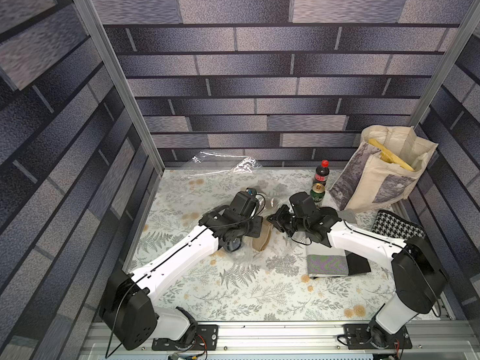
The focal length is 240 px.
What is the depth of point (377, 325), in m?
0.658
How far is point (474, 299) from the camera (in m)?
0.760
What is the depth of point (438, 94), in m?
0.914
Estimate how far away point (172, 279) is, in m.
0.472
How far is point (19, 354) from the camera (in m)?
0.543
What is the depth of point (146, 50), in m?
0.833
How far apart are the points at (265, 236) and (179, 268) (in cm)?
40.0
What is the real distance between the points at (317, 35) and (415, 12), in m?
0.312
